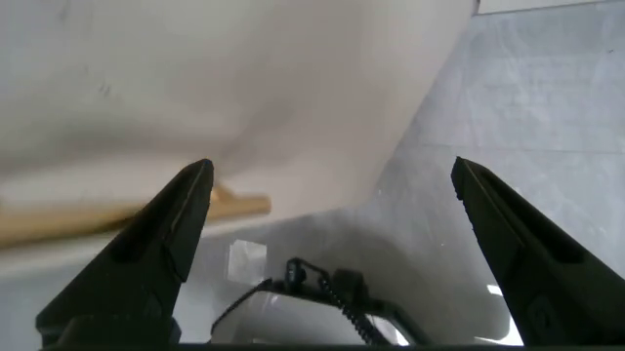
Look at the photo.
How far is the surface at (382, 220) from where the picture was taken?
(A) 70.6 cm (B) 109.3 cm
A

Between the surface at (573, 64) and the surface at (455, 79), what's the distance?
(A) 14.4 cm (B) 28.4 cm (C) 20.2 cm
C

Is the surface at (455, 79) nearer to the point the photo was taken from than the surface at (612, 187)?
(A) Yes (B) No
B

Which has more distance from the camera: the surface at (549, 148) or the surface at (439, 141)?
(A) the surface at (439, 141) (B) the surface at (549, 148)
A

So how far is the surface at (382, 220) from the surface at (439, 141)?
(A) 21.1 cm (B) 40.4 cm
A

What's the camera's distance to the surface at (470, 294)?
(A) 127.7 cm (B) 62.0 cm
B

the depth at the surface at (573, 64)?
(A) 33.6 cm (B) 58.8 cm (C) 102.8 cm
B

